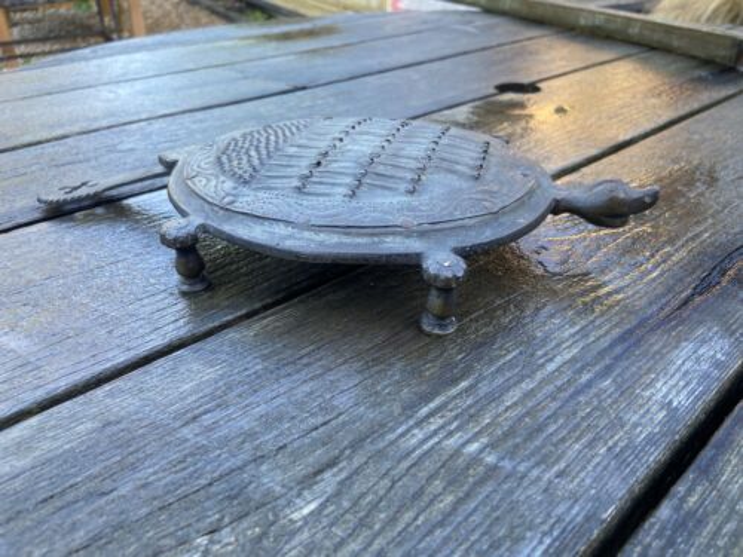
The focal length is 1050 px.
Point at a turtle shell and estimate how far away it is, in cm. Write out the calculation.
Location: (361, 174)
Opposite edges: (183, 171), (549, 177)
Apparent span = √((549 - 183)² + (177 - 171)²) = 366 px
Physical span ≈ 20.1 cm
Depth = focal length × physical span / apparent span = 1050 × 20.1 / 366 = 57.7 cm
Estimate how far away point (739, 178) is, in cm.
74.1
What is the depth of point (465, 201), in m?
0.551
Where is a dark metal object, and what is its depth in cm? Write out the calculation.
Location: (375, 198)
Opposite edges: (170, 193), (651, 202)
Apparent span = √((651 - 170)² + (202 - 193)²) = 481 px
Physical span ≈ 25.8 cm
Depth = focal length × physical span / apparent span = 1050 × 25.8 / 481 = 56.3 cm
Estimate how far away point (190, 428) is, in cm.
48.1
